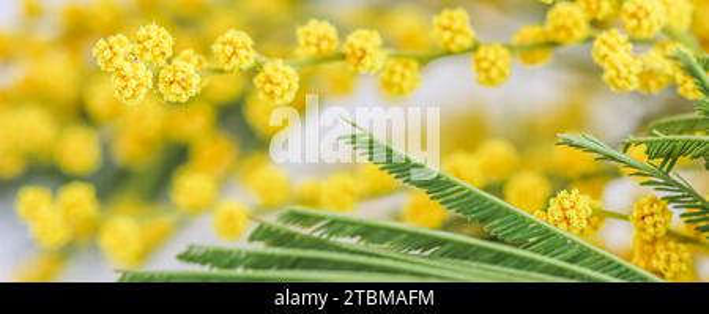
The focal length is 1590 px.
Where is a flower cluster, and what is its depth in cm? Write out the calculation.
Position in the image: (137, 65)
Edges: (93, 48), (200, 84)
Apparent size = √((200 - 93)² + (84 - 48)²) = 113 px
Physical size ≈ 1.9 cm
Depth = focal length · physical size / apparent size = 1590 · 1.9 / 113 = 26.7 cm
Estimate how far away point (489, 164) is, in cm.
34.4
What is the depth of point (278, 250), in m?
0.272
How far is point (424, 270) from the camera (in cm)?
27.0
